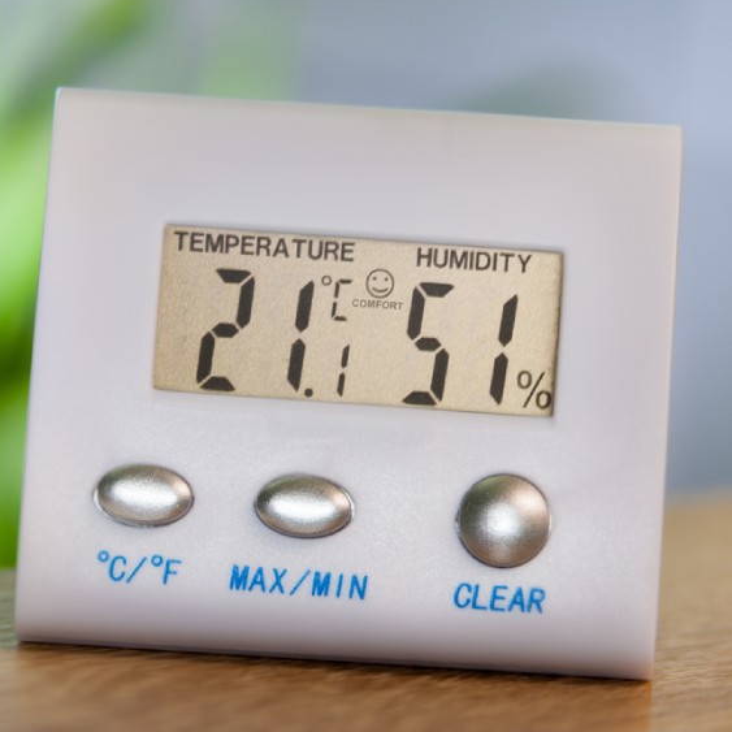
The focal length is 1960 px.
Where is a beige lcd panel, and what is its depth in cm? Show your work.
Position in the image: (356, 319)
Edges: (161, 307), (555, 334)
Span in the image = sqrt((555 - 161)^2 + (334 - 307)^2) = 395 px
Physical span: about 4.4 cm
Distance = focal length * physical span / span in the image = 1960 * 4.4 / 395 = 21.8 cm
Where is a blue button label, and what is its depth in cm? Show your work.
Position in the image: (298, 583)
Edges: (229, 579), (367, 587)
Span in the image = sqrt((367 - 229)^2 + (587 - 579)^2) = 138 px
Physical span: about 1.5 cm
Distance = focal length * physical span / span in the image = 1960 * 1.5 / 138 = 21.3 cm
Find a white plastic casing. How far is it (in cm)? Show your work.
Position in the image: (349, 444)
Edges: (37, 376), (666, 407)
Span in the image = sqrt((666 - 37)^2 + (407 - 376)^2) = 630 px
Physical span: about 7.0 cm
Distance = focal length * physical span / span in the image = 1960 * 7.0 / 630 = 21.8 cm
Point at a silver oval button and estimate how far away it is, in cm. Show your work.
Position in the image: (143, 496)
Edges: (92, 493), (194, 498)
Span in the image = sqrt((194 - 92)^2 + (498 - 493)^2) = 102 px
Physical span: about 1.1 cm
Distance = focal length * physical span / span in the image = 1960 * 1.1 / 102 = 21.1 cm
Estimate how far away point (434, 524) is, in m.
0.217
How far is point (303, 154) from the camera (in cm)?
22.1
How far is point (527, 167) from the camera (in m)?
0.220
